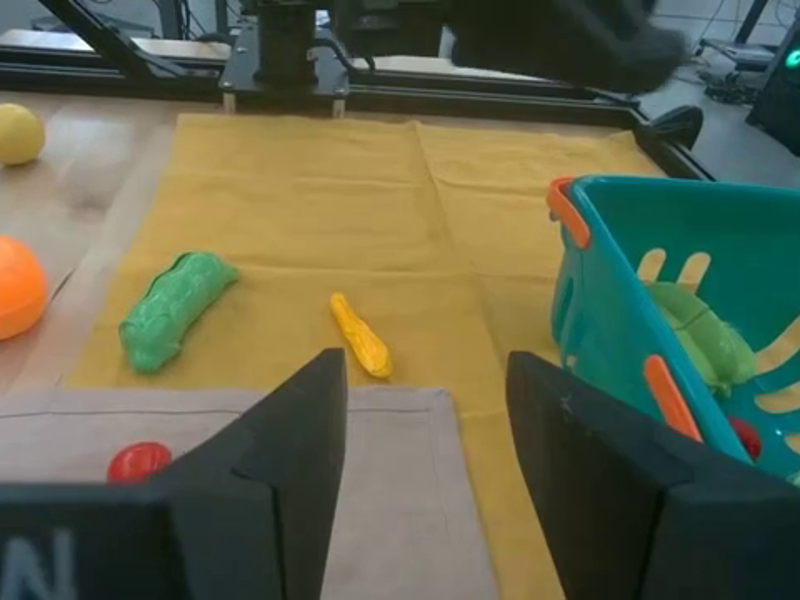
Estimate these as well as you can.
How much do the fingers need to go left or right to get in line with the red berry @ x=144, y=457? -> left: 10.3 centimeters
How far should I advance the hand so its fingertips are level with the green cucumber @ x=192, y=284? -> about 18.4 centimeters
How far does the arm still need to advance before the fingertips are even with the red berry @ x=144, y=457? -> about 8.8 centimeters
Which way should the end effector shift to line up with the teal basket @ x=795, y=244, left or right? -> right
How far should you strafe to line up with the green cucumber @ x=192, y=284? -> left: 10.8 centimeters
